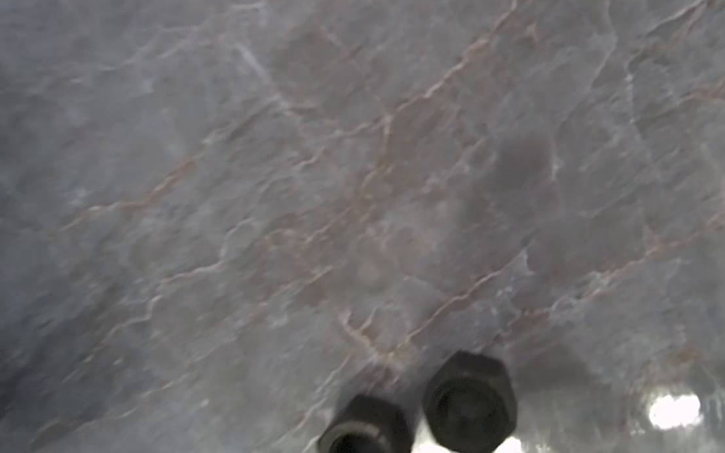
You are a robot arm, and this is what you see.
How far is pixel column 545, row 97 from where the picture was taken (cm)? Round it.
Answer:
~9 centimeters.
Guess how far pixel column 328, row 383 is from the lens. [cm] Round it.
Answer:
~12 centimeters.
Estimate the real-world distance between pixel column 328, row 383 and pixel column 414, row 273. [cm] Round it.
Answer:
~4 centimeters.
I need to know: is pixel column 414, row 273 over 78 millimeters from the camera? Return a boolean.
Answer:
True
